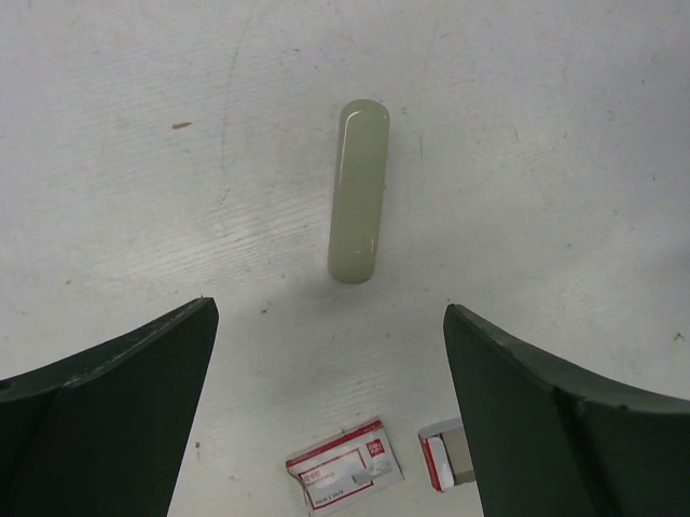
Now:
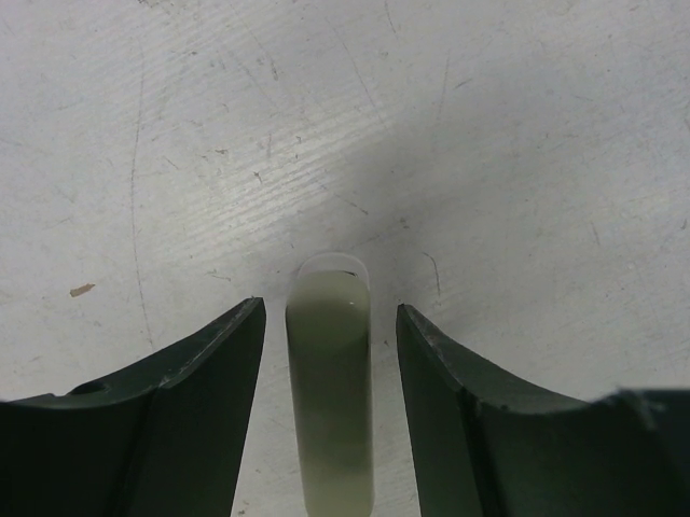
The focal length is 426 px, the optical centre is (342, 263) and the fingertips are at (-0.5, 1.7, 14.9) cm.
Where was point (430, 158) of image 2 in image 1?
[423, 74]
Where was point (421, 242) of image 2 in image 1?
[413, 124]
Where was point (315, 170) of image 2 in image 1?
[353, 70]
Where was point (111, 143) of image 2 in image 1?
[225, 34]
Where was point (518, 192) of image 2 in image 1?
[472, 101]
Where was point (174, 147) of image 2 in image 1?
[266, 42]
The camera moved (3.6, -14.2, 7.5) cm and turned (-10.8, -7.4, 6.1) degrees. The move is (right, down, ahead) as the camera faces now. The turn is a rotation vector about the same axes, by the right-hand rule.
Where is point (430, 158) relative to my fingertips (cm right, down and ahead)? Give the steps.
In image 1: (423, 74)
Lens distortion: small
Without the rotation = (423, 74) rotated by (10.8, 7.4, -6.1) degrees = (466, -53)
Parallax in y = -53 - 158 = -211 px
Pixels from centre = -53 - 263 = -316 px
Depth = (focal length * move down - pixels from centre * move ahead) / parallax = (426 * (-14.2) - (-316) * 7.5) / (-211) = (-6049.2 - (-2370)) / (-211) = -3679.2 / (-211) = 17.4 cm
Right of the camera = (x - centre x) * depth / focal length = (430 - 342) * 17.4 / 426 = 3.6 cm
Down from the camera = (y - centre y) * depth / focal length = (158 - 263) * 17.4 / 426 = -4.3 cm
Offset = (right, down, depth) - fingertips = (3.6, -4.3, 17.4) - (-0.5, 1.7, 14.9) = (4.1, -6.0, 2.5) cm
Between the fingers? no
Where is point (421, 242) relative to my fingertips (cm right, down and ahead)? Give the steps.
In image 1: (413, 124)
Lens distortion: small
Without the rotation = (413, 124) rotated by (10.8, 7.4, -6.1) degrees = (458, 11)
Parallax in y = 11 - 242 = -231 px
Pixels from centre = 11 - 263 = -252 px
Depth = (focal length * move down - pixels from centre * move ahead) / parallax = (426 * (-14.2) - (-252) * 7.5) / (-231) = (-6049.2 - (-1890)) / (-231) = -4159.2 / (-231) = 18.0 cm
Right of the camera = (x - centre x) * depth / focal length = (421 - 342) * 18.0 / 426 = 3.3 cm
Down from the camera = (y - centre y) * depth / focal length = (242 - 263) * 18.0 / 426 = -0.9 cm
Offset = (right, down, depth) - fingertips = (3.3, -0.9, 18.0) - (-0.5, 1.7, 14.9) = (3.8, -2.6, 3.1) cm
Between the fingers? no
